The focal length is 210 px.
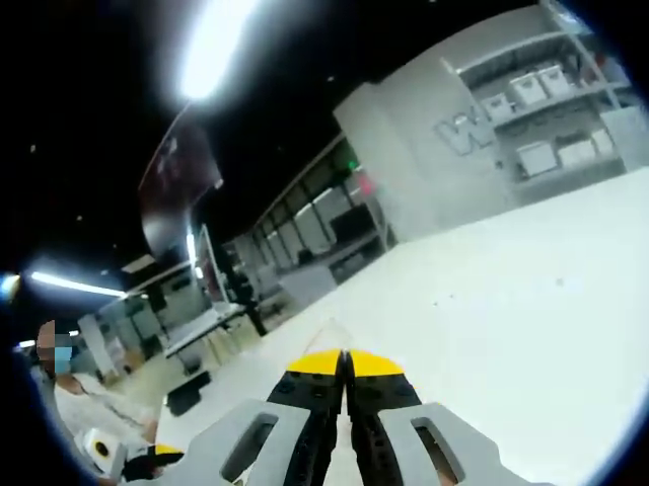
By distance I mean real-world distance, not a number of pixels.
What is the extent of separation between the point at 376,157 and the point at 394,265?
216.5cm

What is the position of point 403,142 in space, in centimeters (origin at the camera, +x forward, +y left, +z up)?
(223.2, -75.1, 131.2)

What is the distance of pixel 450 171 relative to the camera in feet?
7.153

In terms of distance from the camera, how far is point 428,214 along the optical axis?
2376 mm

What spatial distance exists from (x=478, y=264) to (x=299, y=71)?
2.623 meters

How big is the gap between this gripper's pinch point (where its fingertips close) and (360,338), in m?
0.276

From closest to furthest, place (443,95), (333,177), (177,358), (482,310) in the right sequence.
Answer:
(482,310)
(443,95)
(177,358)
(333,177)

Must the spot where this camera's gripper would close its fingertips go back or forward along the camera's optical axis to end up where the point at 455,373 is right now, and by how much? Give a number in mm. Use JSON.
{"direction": "forward", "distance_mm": 63}

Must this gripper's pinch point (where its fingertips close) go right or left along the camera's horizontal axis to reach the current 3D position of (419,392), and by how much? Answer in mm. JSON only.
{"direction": "right", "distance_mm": 78}

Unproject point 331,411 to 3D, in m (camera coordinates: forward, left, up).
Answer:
(0.061, 0.003, -0.056)

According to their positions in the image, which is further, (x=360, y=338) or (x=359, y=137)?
(x=359, y=137)

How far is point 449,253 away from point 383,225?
7.262 feet

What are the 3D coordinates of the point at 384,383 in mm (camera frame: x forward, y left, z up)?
(74, -18, -53)

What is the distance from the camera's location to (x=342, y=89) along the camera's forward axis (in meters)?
2.329

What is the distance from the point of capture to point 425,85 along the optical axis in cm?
188.3

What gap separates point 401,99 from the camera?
2.164 meters

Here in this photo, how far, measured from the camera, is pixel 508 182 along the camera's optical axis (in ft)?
5.702

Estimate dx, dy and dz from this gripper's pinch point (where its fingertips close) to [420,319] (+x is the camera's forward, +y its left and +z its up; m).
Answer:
(0.221, -0.131, -0.062)

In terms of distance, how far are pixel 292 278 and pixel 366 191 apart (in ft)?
4.862

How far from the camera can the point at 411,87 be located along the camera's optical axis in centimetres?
200.4

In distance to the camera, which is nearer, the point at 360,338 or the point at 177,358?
the point at 360,338

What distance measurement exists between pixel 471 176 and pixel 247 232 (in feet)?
15.624

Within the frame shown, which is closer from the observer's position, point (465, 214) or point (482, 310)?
point (482, 310)

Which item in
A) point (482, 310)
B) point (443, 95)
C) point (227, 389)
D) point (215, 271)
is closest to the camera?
point (482, 310)

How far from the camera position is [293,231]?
474.2cm

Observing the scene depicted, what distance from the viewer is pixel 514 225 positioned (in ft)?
1.643

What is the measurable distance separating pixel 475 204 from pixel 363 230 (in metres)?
1.554
